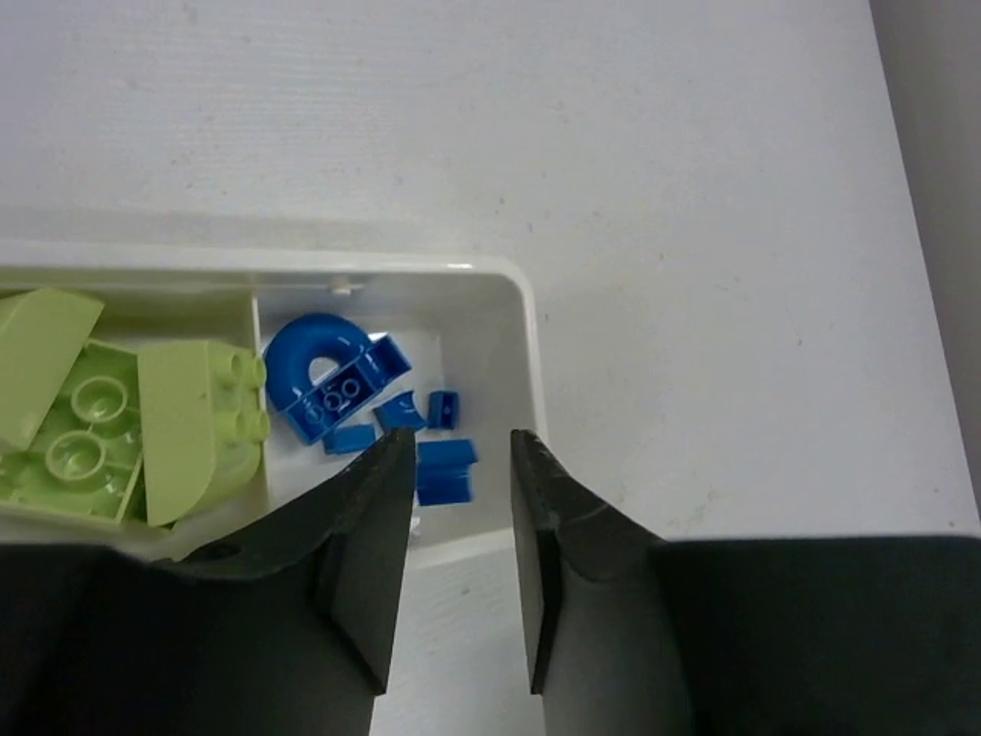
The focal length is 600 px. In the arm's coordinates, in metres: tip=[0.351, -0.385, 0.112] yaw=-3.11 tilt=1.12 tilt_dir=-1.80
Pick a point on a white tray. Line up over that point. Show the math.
White tray: at (457, 318)
Spot straight below the gripper: (357, 456)
Offset right in the picture ~ 0.033 m
Offset up in the picture ~ 0.055 m
Picture right, in the arm's axes = (cos(yaw), sin(yaw)) = (cos(-3.11), sin(-3.11)) = (-1.000, -0.032)
Picture up, in the arm's axes = (-sin(yaw), cos(yaw)) = (0.032, -1.000)
Move = offset right * picture right + offset up * picture up = 0.033 * (-1.000, -0.032) + 0.055 * (0.032, -1.000) = (-0.031, -0.056) m
New position = tip + move = (0.351, -0.385) + (-0.031, -0.056) = (0.320, -0.441) m
Length of the move = sqrt((-0.031)**2 + (-0.056)**2) = 0.064 m
Lined up before moving (within 0.02 m)? 0.064 >= 0.02, so no
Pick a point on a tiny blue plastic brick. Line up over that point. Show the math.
Tiny blue plastic brick: at (445, 402)
Spot straight below the gripper: (357, 456)
Offset right in the picture ~ 0.033 m
Offset up in the picture ~ 0.022 m
Picture right, in the arm's axes = (cos(yaw), sin(yaw)) = (cos(-3.11), sin(-3.11)) = (-1.000, -0.032)
Picture up, in the arm's axes = (-sin(yaw), cos(yaw)) = (0.032, -1.000)
Move = offset right * picture right + offset up * picture up = 0.033 * (-1.000, -0.032) + 0.022 * (0.032, -1.000) = (-0.032, -0.023) m
New position = tip + move = (0.351, -0.385) + (-0.032, -0.023) = (0.319, -0.408) m
Length of the move = sqrt((-0.032)**2 + (-0.023)**2) = 0.039 m
Lined up before moving (within 0.02 m)? 0.039 >= 0.02, so no
